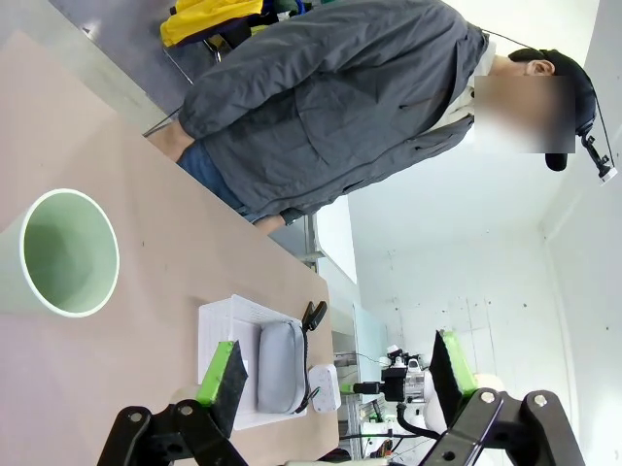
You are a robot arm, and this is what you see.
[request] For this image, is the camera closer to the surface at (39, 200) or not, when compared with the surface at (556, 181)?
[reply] yes
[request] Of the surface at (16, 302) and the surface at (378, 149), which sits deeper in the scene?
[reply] That's the surface at (378, 149).
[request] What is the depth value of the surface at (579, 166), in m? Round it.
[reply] Looks like 2.30 meters.
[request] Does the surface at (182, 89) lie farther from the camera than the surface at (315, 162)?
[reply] yes
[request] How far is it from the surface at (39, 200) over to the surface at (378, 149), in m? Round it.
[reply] It's about 0.64 meters.
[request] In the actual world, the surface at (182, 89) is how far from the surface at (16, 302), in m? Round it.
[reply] Roughly 2.11 meters in a straight line.
